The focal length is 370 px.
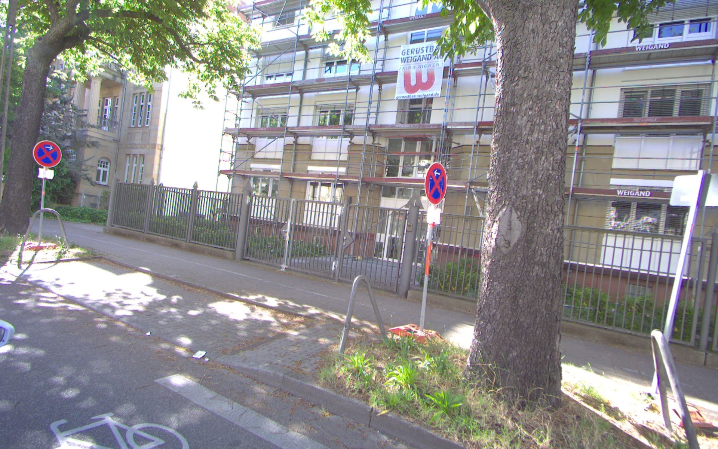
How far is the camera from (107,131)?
26.8 m

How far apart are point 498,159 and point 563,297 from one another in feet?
4.34

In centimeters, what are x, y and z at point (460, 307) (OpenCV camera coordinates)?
(210, 147, 774)

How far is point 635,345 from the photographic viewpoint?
20.7ft

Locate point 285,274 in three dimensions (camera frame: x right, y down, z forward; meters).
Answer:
(-2.00, 1.04, 9.85)

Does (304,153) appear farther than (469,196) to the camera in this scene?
Yes

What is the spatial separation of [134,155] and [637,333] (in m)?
28.0

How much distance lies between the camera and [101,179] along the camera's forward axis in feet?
82.8

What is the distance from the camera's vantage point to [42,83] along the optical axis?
9.60 meters

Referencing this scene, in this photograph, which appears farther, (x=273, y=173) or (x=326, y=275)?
(x=273, y=173)

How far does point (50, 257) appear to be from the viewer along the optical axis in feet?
27.7

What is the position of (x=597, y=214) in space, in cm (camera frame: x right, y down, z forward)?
(745, -61, 1159)

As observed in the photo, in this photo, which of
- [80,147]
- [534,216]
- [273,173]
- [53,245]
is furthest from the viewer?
[80,147]

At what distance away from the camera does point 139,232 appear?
46.6 feet

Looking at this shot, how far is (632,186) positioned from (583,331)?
23.7 feet

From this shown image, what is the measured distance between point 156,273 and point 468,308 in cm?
671

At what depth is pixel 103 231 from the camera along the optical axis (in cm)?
1593

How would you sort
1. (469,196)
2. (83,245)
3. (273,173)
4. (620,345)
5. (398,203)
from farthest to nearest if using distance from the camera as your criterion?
(273,173) > (398,203) > (469,196) > (83,245) > (620,345)

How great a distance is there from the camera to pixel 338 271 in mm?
11440

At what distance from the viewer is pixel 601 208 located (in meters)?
11.7

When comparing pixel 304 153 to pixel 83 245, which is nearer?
pixel 83 245

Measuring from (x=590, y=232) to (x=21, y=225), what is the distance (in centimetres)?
1316

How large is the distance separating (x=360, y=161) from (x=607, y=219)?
30.7ft
